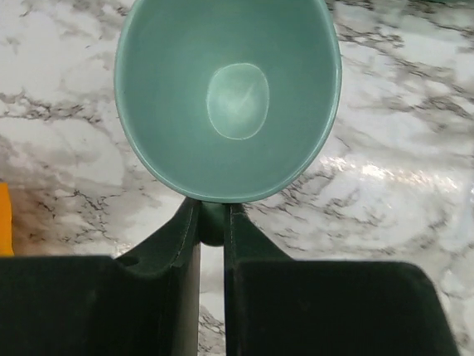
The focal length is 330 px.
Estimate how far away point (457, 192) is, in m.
0.278
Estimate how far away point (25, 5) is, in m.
0.294
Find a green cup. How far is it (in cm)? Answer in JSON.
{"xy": [228, 70], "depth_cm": 15.5}
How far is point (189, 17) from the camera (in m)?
0.134
